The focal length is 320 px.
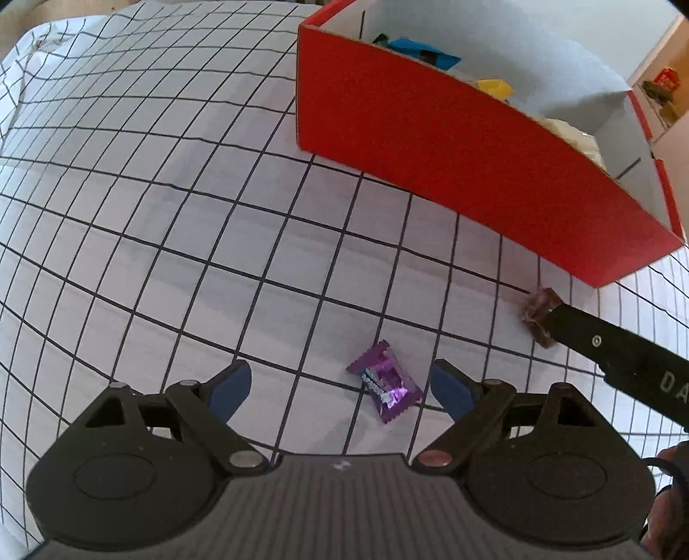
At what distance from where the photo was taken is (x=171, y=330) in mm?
178

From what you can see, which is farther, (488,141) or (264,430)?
(264,430)

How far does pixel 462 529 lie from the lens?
0.127 feet

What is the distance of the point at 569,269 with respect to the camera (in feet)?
0.71

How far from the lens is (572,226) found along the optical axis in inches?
6.68

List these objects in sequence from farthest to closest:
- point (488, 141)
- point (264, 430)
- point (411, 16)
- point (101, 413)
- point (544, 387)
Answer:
1. point (411, 16)
2. point (544, 387)
3. point (264, 430)
4. point (488, 141)
5. point (101, 413)

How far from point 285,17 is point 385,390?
0.42 meters

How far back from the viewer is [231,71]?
25.1 cm

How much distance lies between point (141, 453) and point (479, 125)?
185 millimetres

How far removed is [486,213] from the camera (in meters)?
0.21

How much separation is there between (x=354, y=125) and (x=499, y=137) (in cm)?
8.7

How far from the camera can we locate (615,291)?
223 mm

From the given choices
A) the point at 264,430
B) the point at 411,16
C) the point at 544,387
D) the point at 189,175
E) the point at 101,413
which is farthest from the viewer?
the point at 411,16

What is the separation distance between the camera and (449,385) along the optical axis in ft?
0.38

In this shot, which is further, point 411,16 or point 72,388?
point 411,16

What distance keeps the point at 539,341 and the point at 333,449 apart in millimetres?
155

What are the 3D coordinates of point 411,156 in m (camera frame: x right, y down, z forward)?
(0.044, -0.081, 0.187)

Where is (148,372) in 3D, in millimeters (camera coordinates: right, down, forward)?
(-118, 53, 168)

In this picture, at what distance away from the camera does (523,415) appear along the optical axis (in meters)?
0.08

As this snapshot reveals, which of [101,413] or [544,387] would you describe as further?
[544,387]

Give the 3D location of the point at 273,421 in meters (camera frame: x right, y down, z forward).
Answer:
(-0.038, 0.077, 0.169)

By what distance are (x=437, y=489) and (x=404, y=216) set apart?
0.19 meters

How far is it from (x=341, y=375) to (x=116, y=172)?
23.6 cm
